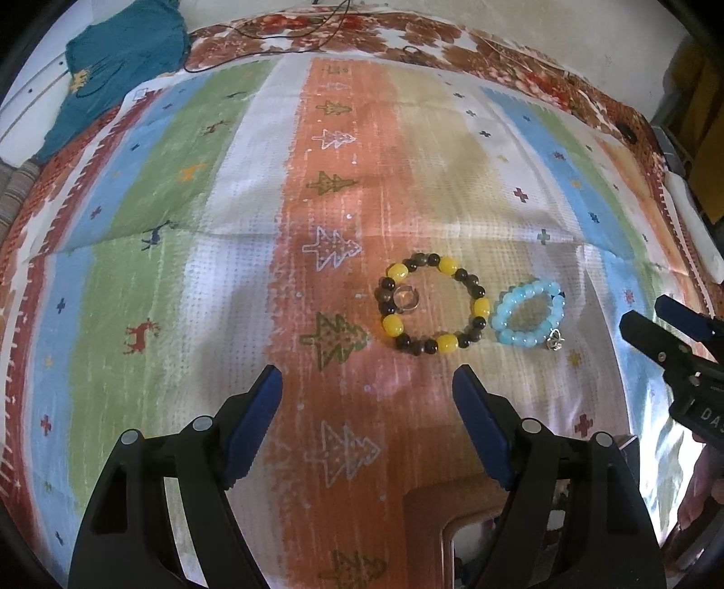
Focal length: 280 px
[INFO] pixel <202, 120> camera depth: 0.245 meters
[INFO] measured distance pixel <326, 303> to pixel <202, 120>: 0.293 meters
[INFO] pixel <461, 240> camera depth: 0.208 meters
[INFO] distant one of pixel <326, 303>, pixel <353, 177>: Pixel <353, 177>
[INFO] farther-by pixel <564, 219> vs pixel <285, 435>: 0.104 meters
